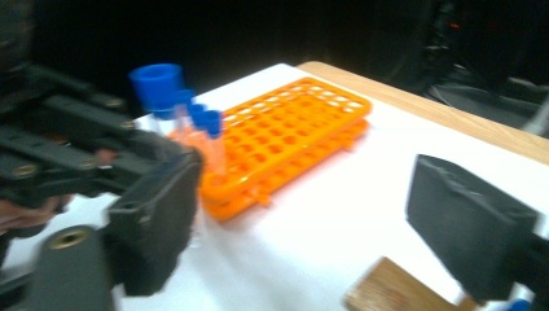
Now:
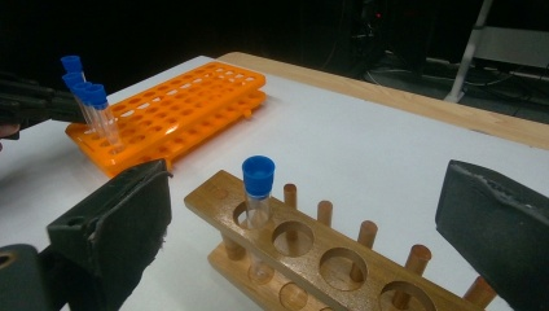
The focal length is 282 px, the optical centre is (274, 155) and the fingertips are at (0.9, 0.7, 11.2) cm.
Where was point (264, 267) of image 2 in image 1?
out of view
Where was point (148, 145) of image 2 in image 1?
[250, 177]
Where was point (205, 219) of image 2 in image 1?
out of view
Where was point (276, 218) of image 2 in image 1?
out of view
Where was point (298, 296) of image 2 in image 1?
out of view
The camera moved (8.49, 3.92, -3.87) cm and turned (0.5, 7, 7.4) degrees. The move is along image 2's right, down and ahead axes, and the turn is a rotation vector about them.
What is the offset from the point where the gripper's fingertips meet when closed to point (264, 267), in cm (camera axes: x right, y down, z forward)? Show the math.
Same point in image 1: out of view, so can't triangulate
Estimated depth ~ 20.9 cm
Right of the camera = (x - centre x) * depth / focal length = (264 - 274) * 20.9 / 282 = -0.7 cm
Down from the camera = (y - centre y) * depth / focal length = (267 - 155) * 20.9 / 282 = 8.3 cm
Offset = (right, down, depth) - fingertips = (-0.7, 8.3, 20.9) - (0.9, 0.7, 11.2) = (-1.6, 7.6, 9.7) cm
Between the fingers? no
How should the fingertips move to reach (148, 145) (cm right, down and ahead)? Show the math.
Same point in image 1: (250, 177)
Lens distortion: small
With the camera's turn undone = (250, 177) rotated by (-0.5, -7, -7.4) degrees = (218, 185)
Disparity in x = 218 - 148 = 70 px
Pixels from centre = 218 - 274 = -56 px
Depth = (focal length * move right - pixels from centre * move ahead) / disparity = (282 * 8.49 - (-56) * (-3.87)) / 70 = (2394.18 - 216.72) / 70 = 2177.46 / 70 = 31.1 cm
Right of the camera = (x - centre x) * depth / focal length = (148 - 274) * 31.1 / 282 = -13.9 cm
Down from the camera = (y - centre y) * depth / focal length = (145 - 155) * 31.1 / 282 = -1.1 cm
Offset = (right, down, depth) - fingertips = (-13.9, -1.1, 31.1) - (0.9, 0.7, 11.2) = (-14.8, -1.8, 19.9) cm
Between the fingers? no
